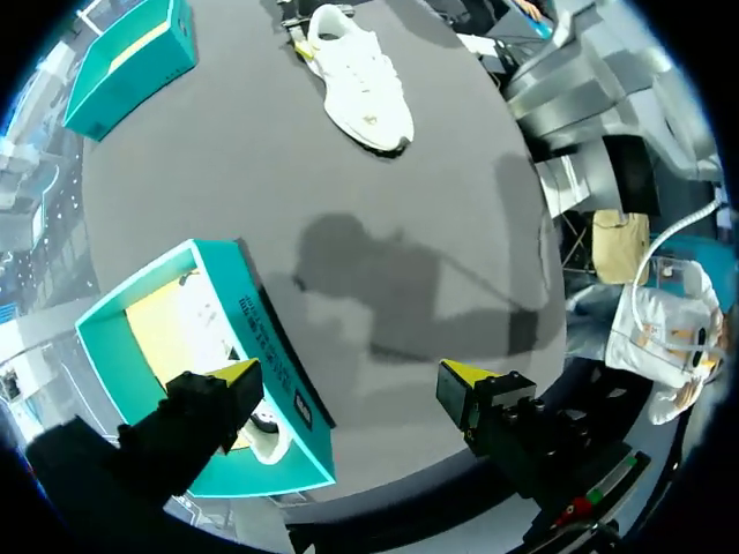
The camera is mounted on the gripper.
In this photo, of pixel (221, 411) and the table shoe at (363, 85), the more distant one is the table shoe at (363, 85).
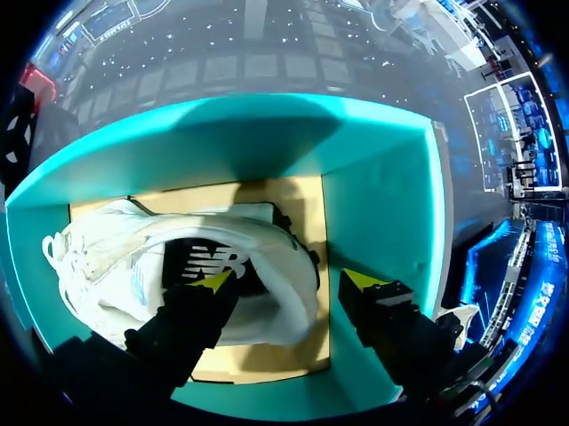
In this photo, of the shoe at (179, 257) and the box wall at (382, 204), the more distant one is the shoe.
